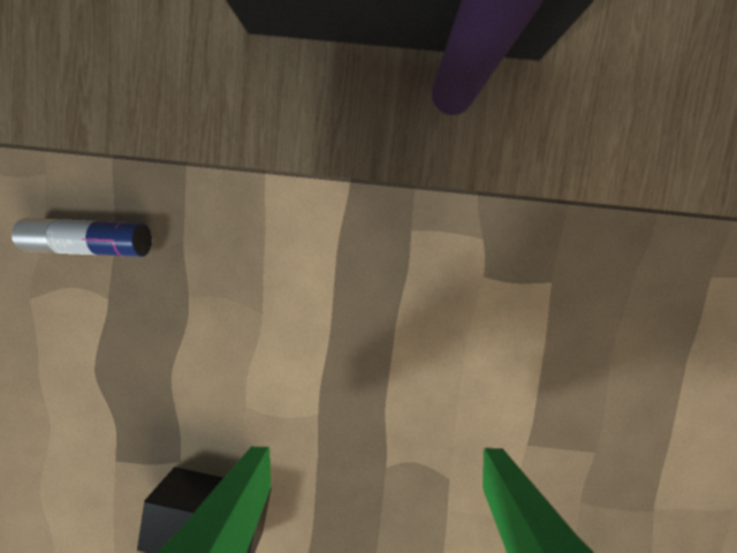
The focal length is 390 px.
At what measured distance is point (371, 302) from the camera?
0.170m

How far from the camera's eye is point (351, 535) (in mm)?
183

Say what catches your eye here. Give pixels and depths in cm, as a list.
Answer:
- block (180,506): 16.0 cm
- battery (82,236): 15.7 cm

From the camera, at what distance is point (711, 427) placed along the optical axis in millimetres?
171

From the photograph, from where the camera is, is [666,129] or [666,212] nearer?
[666,212]

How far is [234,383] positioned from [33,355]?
93mm

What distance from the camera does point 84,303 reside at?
0.574ft

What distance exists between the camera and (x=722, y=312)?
16.5 centimetres

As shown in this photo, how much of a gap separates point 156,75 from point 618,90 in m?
0.964

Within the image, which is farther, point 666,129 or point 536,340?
point 666,129

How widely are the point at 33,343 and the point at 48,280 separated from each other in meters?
0.031

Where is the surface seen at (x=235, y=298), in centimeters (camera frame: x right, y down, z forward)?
(-5.8, 1.0, 17.2)

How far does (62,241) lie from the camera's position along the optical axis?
6.21 inches

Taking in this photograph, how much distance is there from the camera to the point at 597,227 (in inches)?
6.43

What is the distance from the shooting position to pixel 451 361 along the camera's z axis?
17.2 cm

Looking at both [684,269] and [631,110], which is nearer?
[684,269]

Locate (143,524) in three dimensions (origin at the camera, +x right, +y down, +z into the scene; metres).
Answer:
(-0.092, 0.101, 0.159)

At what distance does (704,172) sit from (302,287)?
39.10 inches
